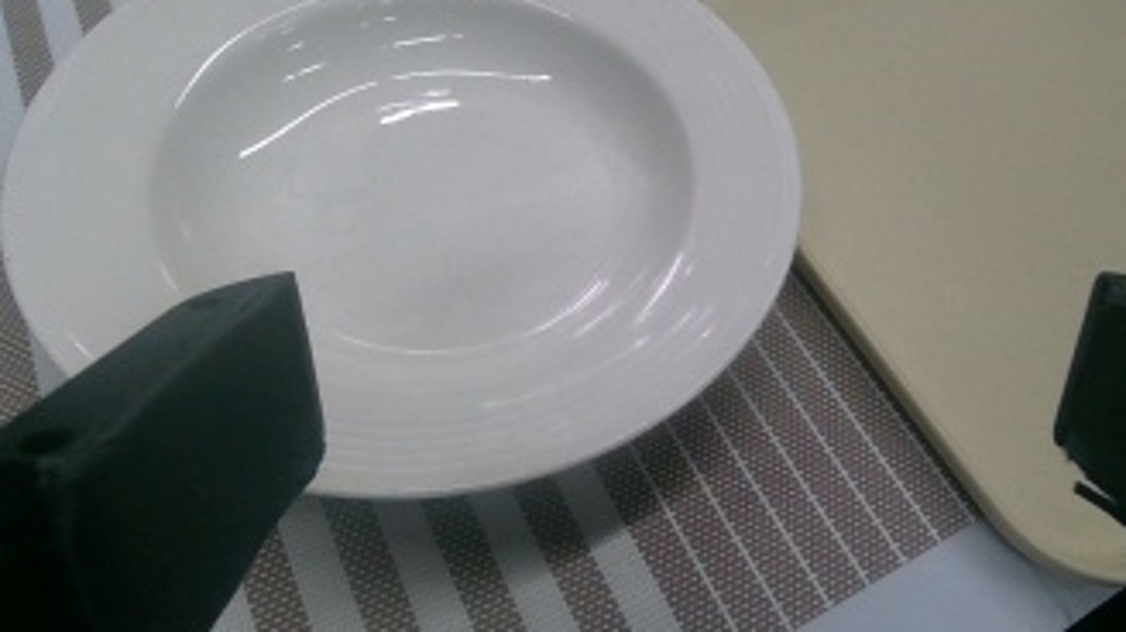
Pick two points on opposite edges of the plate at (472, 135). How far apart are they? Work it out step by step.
True size ≈ 20.4 cm
Edges: (5, 226), (798, 226)
Size in the image = 798 − 5 = 793 px
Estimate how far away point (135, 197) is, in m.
0.197
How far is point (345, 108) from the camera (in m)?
0.246
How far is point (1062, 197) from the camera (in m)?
0.270
